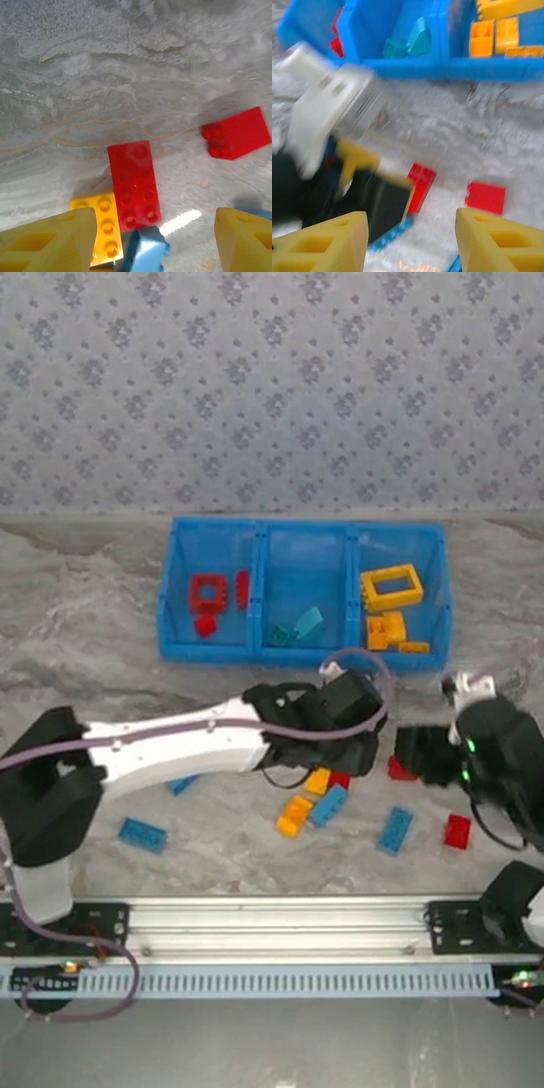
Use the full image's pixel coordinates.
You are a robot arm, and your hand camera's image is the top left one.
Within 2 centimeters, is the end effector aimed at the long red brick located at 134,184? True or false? false
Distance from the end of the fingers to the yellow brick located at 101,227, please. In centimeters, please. 7.9 centimeters
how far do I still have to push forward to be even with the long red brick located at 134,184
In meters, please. 0.063 meters
